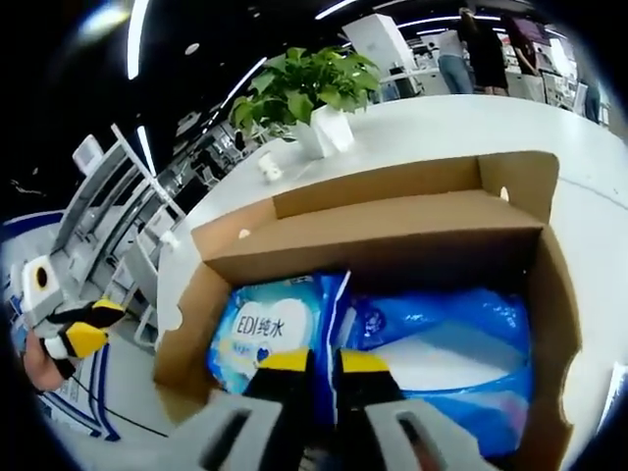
Find the real distance, not the image one, between the surface at [308, 226] and the surface at [352, 231]. Round it. -> 7 centimetres
Which is the closer of the two, the blue soft pack at [270, 328] or the potted plant at [310, 88]? -> the blue soft pack
I wonder if the small white cup at [267, 170] is further away from the camera than the surface at [172, 156]. -> no
How far does the surface at [366, 139] lie from the point of view of this shot? Round it. -> 47 centimetres
What's the camera's distance to the surface at [375, 236]? Round it. -> 11 centimetres
what depth is the surface at [352, 231] at
Round it. -> 13 centimetres
distance camera the surface at [473, 228]
Round it. -> 8 centimetres
